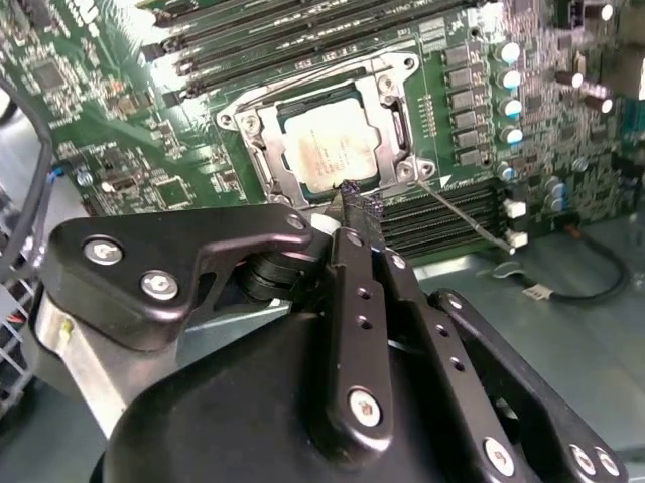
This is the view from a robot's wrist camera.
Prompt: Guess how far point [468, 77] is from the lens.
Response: 18.8 cm

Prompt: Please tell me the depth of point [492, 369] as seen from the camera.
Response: 10.0 cm

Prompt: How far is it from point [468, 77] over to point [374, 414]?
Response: 17.4 cm

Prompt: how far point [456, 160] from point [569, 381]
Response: 11.8 cm

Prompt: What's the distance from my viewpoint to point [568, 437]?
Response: 8.1 cm

